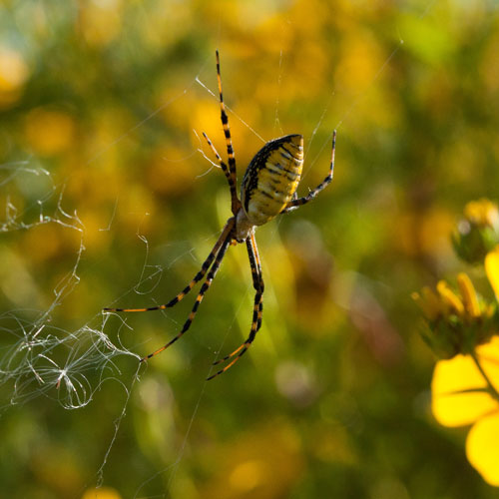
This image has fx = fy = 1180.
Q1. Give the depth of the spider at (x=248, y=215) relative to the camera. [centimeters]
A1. 21.5 centimeters.

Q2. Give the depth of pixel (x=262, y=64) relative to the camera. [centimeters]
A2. 29.6 centimeters.

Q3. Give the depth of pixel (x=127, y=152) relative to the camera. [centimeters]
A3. 29.7 centimeters.

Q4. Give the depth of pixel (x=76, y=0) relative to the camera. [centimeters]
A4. 28.0 centimeters.

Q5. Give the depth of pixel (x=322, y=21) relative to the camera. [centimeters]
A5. 27.8 centimeters.

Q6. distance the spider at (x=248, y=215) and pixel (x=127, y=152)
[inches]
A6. 3.6 inches.

